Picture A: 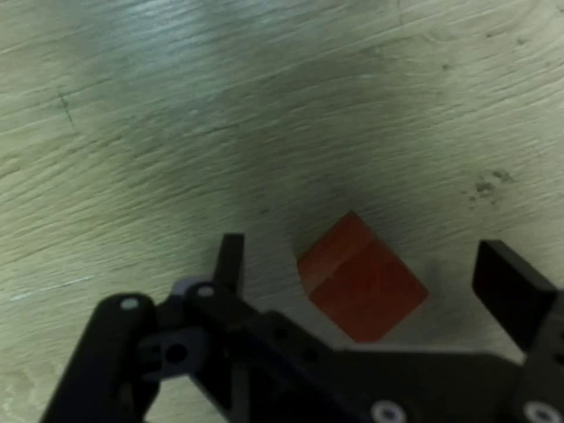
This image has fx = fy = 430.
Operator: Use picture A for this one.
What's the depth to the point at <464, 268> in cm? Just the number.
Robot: 23.4
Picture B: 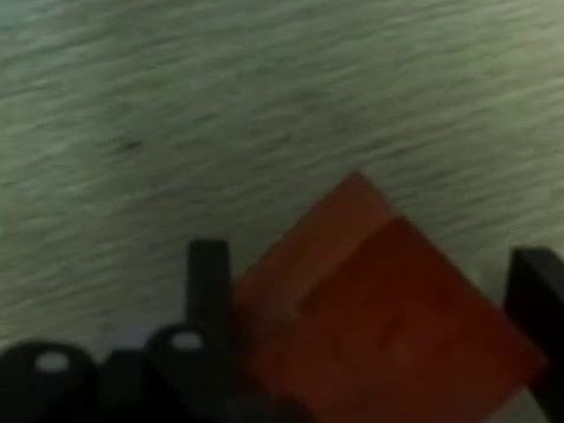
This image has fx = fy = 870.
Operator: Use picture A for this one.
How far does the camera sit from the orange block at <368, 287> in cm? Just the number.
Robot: 18.1
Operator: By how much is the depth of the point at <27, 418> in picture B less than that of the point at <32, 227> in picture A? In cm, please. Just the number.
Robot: 10.5
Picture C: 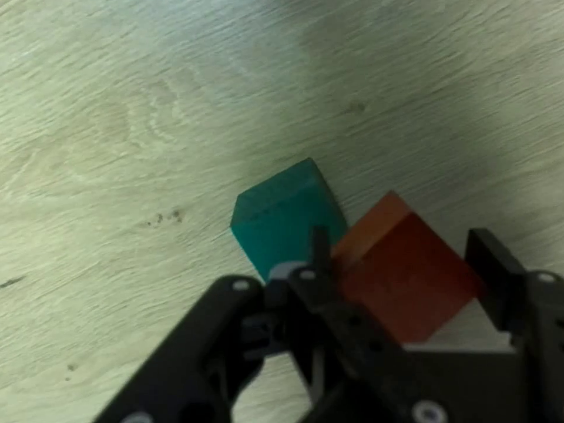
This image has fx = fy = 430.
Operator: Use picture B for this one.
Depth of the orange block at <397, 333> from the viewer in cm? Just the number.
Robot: 15.1
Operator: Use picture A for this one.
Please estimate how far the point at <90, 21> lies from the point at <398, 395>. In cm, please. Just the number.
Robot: 18.9
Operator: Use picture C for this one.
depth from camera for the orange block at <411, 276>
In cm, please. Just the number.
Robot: 14.8
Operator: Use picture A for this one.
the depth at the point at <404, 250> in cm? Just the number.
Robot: 22.7
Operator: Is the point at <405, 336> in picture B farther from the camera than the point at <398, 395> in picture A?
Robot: yep
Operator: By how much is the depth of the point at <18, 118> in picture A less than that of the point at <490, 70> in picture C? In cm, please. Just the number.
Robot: 4.8
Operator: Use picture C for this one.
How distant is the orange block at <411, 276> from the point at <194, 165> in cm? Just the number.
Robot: 15.6
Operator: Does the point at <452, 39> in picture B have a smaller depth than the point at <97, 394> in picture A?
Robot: nope
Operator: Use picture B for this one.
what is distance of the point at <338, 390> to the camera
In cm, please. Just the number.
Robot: 15.1
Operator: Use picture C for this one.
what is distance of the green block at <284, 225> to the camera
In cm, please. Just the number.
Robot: 21.5
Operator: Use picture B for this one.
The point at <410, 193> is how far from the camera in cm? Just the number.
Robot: 19.1
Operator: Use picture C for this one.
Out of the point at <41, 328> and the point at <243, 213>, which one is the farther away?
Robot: point at <41, 328>
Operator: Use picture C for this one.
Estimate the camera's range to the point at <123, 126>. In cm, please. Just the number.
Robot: 25.2
